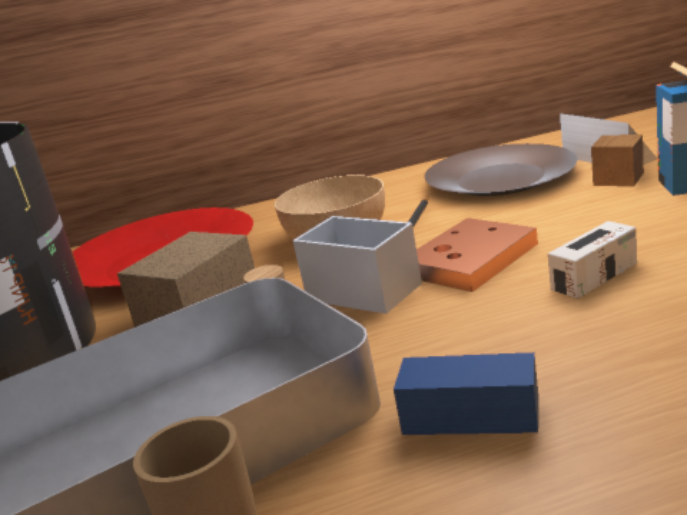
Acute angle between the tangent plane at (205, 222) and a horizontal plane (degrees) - 25°
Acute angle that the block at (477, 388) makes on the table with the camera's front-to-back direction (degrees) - 71°
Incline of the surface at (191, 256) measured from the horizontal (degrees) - 0°
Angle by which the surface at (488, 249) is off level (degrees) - 1°
